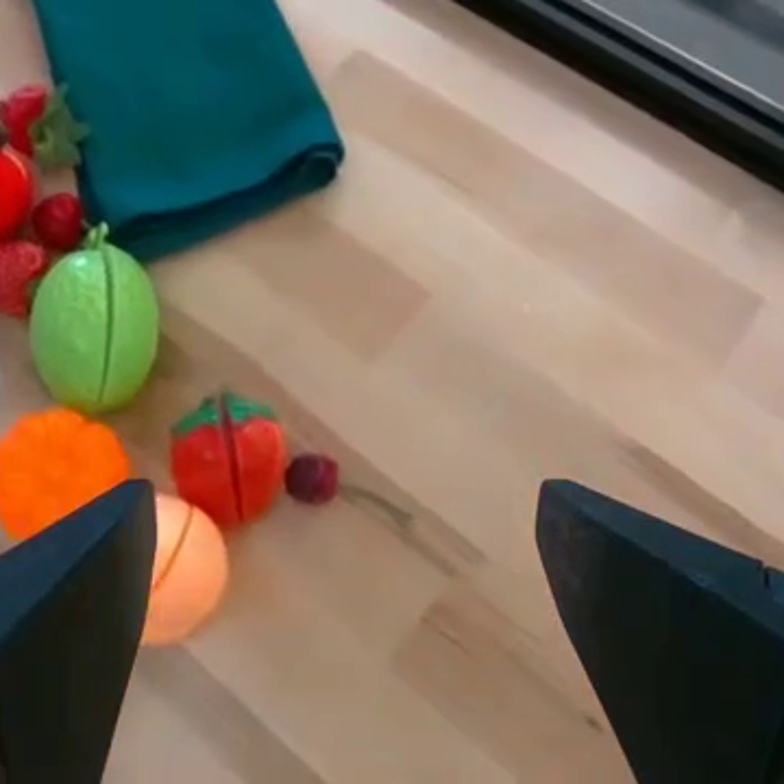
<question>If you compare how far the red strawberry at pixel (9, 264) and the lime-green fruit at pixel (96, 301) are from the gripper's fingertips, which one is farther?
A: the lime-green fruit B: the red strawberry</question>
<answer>B</answer>
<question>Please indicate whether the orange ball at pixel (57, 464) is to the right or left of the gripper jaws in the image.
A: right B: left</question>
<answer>B</answer>
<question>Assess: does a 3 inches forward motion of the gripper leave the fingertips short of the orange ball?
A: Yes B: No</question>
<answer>A</answer>
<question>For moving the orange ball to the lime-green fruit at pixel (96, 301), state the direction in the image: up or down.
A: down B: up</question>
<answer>B</answer>
